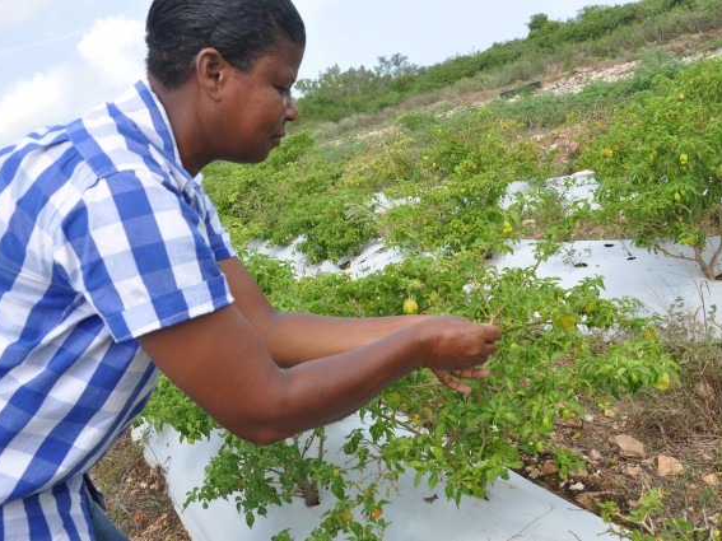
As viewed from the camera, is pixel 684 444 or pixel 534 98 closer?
pixel 684 444

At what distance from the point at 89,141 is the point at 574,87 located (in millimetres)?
14028

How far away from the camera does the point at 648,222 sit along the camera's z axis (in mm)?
3741

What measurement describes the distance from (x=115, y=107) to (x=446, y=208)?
3.97 metres

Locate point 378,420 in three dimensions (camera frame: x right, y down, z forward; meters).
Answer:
(0.06, 0.46, 2.18)

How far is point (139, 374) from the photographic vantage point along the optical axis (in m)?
1.09

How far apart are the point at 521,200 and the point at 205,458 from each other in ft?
6.17

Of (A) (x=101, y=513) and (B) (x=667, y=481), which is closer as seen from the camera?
(A) (x=101, y=513)

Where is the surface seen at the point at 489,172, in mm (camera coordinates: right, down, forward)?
(893, -680, 4861)

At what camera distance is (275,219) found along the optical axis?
300 inches

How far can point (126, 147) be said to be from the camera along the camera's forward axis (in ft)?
3.26

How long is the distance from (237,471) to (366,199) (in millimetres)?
3227

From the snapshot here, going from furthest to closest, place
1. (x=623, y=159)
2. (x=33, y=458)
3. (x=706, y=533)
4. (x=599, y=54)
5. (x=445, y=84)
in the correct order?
(x=445, y=84) → (x=599, y=54) → (x=623, y=159) → (x=706, y=533) → (x=33, y=458)

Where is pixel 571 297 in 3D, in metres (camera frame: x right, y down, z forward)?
(0.65, 0.08, 2.15)

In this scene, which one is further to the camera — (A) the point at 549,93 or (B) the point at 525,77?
(B) the point at 525,77

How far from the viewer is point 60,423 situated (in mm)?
1074

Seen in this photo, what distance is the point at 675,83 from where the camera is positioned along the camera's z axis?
459cm

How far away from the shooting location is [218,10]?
108 centimetres

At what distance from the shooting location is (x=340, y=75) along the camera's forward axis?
34.0 metres

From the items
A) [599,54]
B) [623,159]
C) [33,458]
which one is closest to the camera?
[33,458]

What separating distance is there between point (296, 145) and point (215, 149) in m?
8.80

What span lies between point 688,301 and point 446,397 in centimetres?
204

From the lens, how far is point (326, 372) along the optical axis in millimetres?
1095
